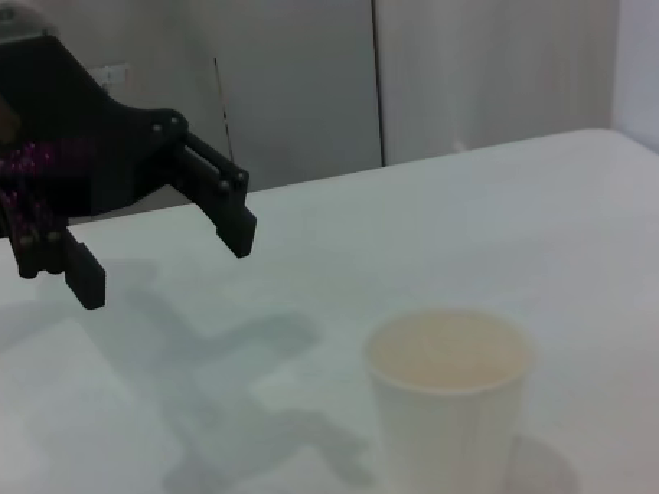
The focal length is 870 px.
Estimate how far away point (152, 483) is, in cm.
47.0
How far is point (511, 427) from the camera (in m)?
0.400
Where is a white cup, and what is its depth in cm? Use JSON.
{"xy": [447, 367], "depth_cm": 42.4}
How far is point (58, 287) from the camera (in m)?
0.670
